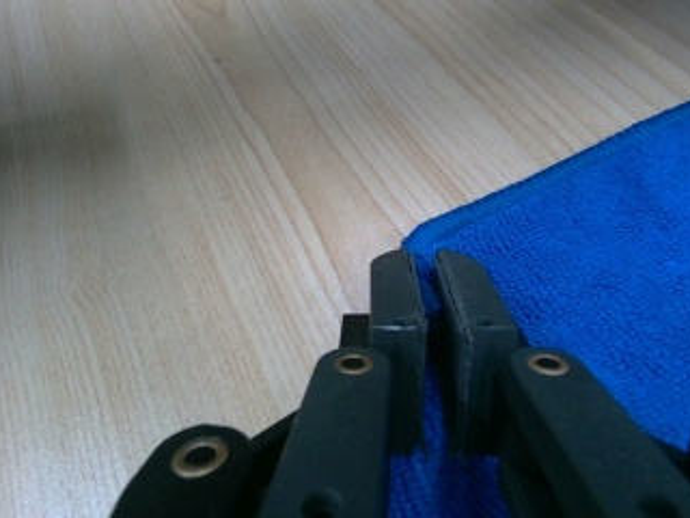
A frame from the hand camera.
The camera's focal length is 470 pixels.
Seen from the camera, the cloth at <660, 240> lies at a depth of 10.0 centimeters.
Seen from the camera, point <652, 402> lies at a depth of 8.3 centimeters.
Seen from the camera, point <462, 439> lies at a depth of 7.5 centimeters.
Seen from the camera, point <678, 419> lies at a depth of 8.1 centimeters.
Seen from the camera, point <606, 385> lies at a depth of 8.6 centimeters.
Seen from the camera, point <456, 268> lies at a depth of 9.1 centimeters.
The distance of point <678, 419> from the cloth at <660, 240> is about 4.0 centimeters.
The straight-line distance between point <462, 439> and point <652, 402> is 3.9 centimeters.
